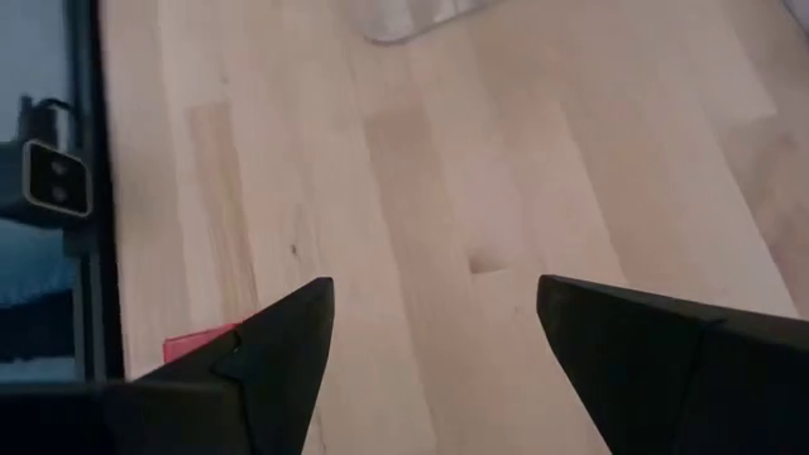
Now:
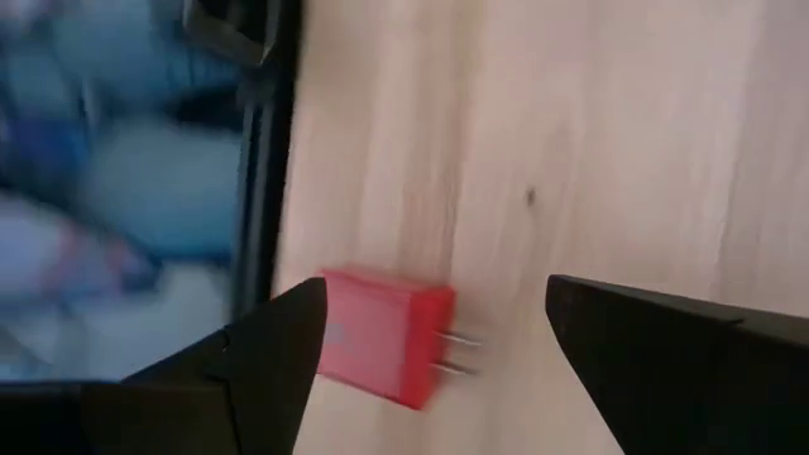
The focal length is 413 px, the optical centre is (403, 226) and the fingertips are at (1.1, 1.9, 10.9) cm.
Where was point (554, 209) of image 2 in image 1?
[308, 251]
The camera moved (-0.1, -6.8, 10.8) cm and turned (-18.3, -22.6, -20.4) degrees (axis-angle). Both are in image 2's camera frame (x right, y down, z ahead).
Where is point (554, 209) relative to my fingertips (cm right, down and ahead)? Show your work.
Same point in image 1: (308, 251)
Lens distortion: small
Without the rotation = (308, 251) rotated by (18.3, 22.6, 20.4) degrees = (492, 112)
Parallax in y = 112 - 209 = -97 px
Pixels from centre = 112 - 226 = -114 px
Depth = (focal length × move down - pixels from centre × move ahead) / parallax = (413 × (-6.8) - (-114) × 10.8) / (-97) = (-2808.4 - (-1231.2)) / (-97) = -1577.2 / (-97) = 16.3 cm
Right of the camera = (x - centre x) × depth / focal length = (554 - 403) × 16.3 / 413 = 6.0 cm
Down from the camera = (y - centre y) × depth / focal length = (209 - 226) × 16.3 / 413 = -0.7 cm
Offset = (right, down, depth) - fingertips = (6.0, -0.7, 16.3) - (1.1, 1.9, 10.9) = (4.9, -2.6, 5.4) cm
Would the fingertips close on that exact spot? no
